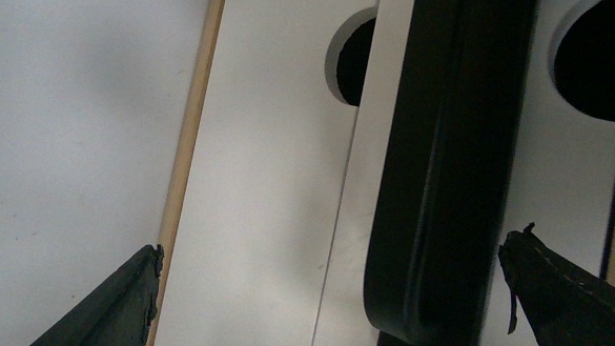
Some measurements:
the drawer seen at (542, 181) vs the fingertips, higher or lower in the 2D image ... higher
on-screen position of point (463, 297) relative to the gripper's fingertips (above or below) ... below
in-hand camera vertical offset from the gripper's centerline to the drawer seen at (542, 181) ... up 7mm
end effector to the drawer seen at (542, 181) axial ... 18mm
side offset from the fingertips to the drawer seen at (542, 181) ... right 63mm
